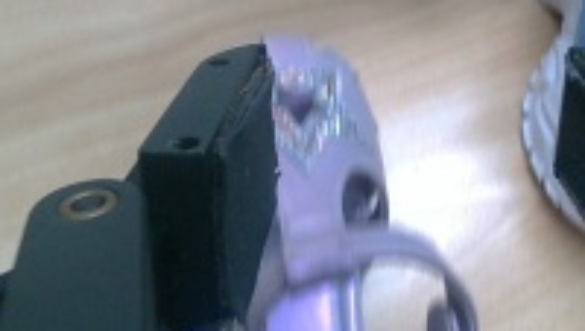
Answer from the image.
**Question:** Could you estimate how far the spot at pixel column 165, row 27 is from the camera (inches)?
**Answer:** That's 10.3 in.

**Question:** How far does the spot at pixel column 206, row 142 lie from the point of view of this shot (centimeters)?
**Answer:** Around 8.0 cm.

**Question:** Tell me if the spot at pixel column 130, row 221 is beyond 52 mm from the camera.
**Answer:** yes

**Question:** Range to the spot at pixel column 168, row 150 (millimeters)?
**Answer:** Approximately 79 mm.

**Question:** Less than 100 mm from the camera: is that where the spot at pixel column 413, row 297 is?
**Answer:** no

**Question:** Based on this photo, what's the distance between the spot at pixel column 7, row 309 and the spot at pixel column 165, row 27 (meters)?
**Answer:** Around 0.211 m, point to point.

